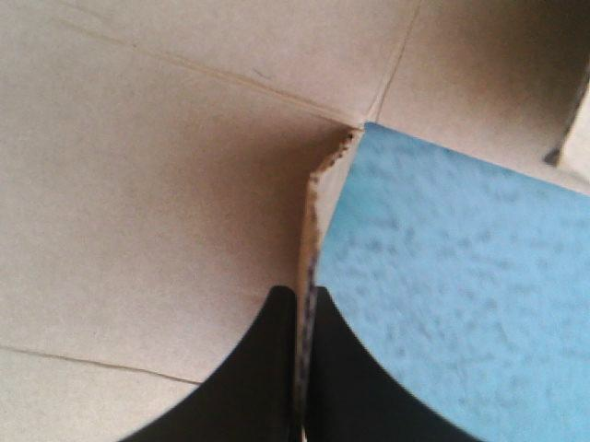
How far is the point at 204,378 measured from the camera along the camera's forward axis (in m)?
0.152

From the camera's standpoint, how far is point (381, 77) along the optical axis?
0.134 metres

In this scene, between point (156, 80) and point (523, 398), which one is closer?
point (156, 80)

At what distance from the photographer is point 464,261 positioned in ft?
0.511

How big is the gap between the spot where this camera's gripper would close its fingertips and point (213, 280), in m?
0.035

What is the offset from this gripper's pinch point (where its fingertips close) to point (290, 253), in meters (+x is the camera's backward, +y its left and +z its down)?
(-0.023, 0.002, -0.015)

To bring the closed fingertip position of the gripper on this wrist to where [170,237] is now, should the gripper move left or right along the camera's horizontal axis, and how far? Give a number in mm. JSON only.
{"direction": "left", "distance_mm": 39}

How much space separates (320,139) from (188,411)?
0.089m

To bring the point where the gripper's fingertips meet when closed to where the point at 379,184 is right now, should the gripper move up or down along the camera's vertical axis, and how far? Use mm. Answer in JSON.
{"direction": "up", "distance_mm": 37}

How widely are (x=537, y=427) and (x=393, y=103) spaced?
0.472 feet

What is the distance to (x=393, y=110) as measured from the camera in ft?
0.450

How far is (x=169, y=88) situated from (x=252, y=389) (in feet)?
0.280

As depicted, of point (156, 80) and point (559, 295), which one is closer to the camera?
point (156, 80)

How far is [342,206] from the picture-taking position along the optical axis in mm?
143

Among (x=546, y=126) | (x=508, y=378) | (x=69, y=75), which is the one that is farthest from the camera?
(x=508, y=378)

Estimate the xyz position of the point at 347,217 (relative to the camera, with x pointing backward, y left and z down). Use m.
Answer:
(-0.145, -0.017, 0.006)

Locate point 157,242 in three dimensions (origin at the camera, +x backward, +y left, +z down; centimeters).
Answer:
(-13.7, 4.1, 1.3)

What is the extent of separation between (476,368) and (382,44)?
0.120 meters

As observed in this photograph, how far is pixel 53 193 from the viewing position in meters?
0.129

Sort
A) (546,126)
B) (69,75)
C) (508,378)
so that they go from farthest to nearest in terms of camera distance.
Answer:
(508,378)
(546,126)
(69,75)

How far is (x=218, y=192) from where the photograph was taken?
0.447 feet

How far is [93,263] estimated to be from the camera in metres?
0.136

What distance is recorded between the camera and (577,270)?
164 millimetres

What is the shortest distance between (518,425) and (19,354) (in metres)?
0.181

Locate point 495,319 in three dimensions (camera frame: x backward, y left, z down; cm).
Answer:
(-16.4, -7.2, 4.3)

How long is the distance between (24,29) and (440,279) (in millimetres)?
143
